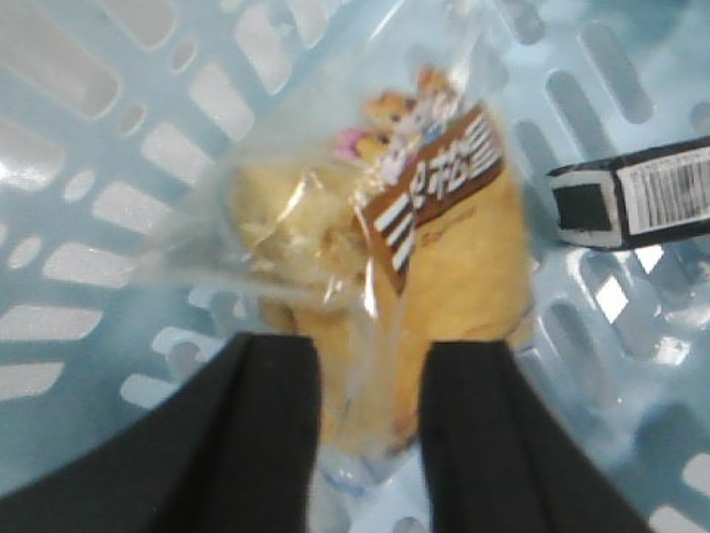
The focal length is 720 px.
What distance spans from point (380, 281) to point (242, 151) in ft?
0.318

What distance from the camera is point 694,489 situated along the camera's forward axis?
215 millimetres

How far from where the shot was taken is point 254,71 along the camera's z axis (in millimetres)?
208

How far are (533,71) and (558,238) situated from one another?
0.198 feet

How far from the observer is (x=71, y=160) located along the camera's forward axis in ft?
0.528

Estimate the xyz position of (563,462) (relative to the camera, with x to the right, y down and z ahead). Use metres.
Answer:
(0.024, 0.023, 0.086)

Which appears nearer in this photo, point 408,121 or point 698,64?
point 408,121

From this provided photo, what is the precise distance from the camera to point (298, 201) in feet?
0.529

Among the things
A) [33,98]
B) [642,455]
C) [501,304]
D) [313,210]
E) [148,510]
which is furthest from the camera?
[642,455]

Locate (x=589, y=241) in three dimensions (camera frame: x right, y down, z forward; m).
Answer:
(0.071, -0.008, 0.216)

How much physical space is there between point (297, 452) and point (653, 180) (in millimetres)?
145

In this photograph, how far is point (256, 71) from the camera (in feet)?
0.686

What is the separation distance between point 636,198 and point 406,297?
7.4 centimetres

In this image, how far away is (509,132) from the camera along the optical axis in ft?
0.827

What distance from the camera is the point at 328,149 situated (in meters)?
0.168

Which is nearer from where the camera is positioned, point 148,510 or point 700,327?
point 148,510

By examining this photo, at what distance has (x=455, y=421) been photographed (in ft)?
0.306

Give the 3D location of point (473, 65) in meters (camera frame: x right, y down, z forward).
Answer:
(0.042, -0.072, 0.254)

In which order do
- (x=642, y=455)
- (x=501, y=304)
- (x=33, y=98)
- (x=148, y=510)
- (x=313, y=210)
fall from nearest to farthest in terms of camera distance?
(x=148, y=510) < (x=33, y=98) < (x=313, y=210) < (x=501, y=304) < (x=642, y=455)

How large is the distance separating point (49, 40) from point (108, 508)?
3.61 inches

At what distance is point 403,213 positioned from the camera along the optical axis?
163 millimetres

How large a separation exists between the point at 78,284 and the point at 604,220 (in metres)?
0.147

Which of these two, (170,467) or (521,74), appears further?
(521,74)
